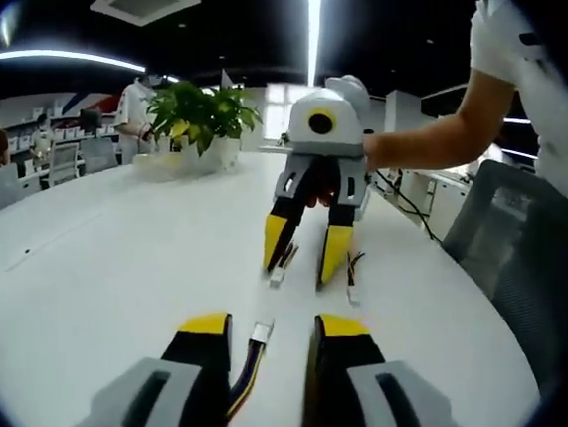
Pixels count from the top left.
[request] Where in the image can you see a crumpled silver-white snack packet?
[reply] No crumpled silver-white snack packet in view, so I can't say.
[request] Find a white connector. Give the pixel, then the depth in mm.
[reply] column 262, row 330, 115 mm
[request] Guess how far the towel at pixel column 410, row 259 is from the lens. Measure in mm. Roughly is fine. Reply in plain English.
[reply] I can't find the towel in this picture.
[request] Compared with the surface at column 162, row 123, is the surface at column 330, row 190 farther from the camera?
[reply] no
